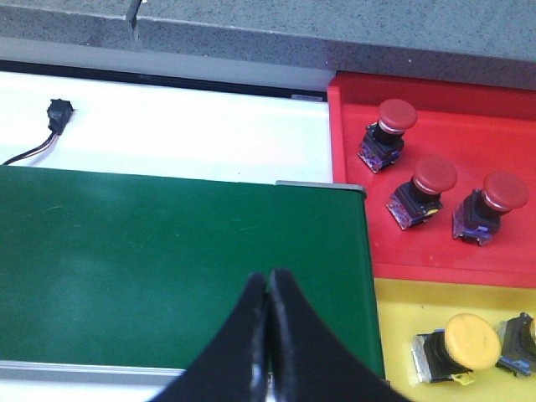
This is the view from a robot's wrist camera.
- Not the length, the width: how wide is the yellow button near x=471, y=341? A rough figure will do. Reply in plain English.
- The yellow button near x=471, y=341 has a width of 4 cm.
- how wide the red button near x=434, y=173 is? A rough figure will do. Reply in plain English.
- To fit around the red button near x=434, y=173, the fingers should spread 4 cm.
- Which of the yellow button near x=471, y=341 and the red button near x=434, y=173 is the camera farther from? Reply in plain English.
- Of the yellow button near x=471, y=341 and the red button near x=434, y=173, the one sitting further away is the red button.
